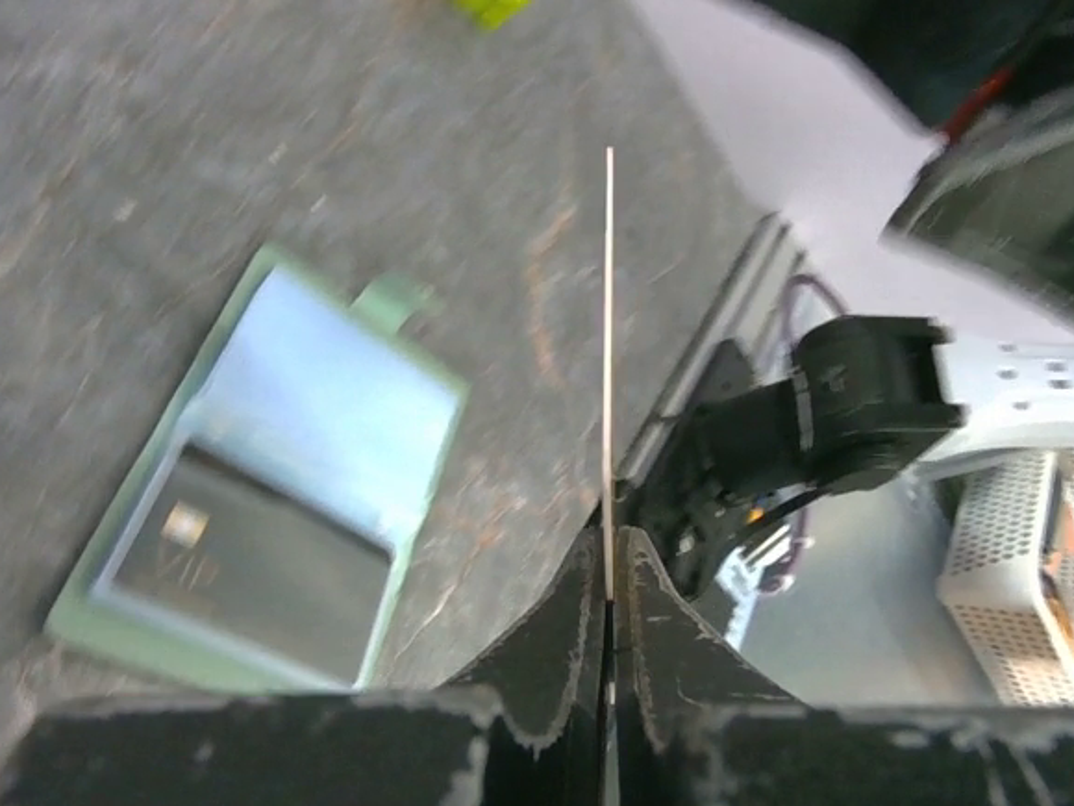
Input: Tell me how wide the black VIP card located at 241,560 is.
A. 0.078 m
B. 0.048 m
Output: B
